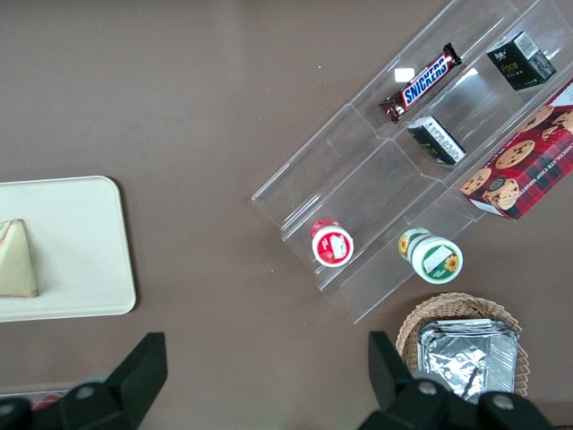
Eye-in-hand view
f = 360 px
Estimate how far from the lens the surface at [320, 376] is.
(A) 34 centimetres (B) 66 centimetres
B
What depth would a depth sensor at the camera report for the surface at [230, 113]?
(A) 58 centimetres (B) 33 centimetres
A
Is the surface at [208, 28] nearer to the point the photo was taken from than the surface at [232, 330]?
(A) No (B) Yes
B
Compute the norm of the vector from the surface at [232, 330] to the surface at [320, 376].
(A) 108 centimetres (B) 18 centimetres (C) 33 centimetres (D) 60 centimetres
B
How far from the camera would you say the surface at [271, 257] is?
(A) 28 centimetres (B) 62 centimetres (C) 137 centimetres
B
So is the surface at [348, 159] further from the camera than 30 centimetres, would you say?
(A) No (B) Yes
B
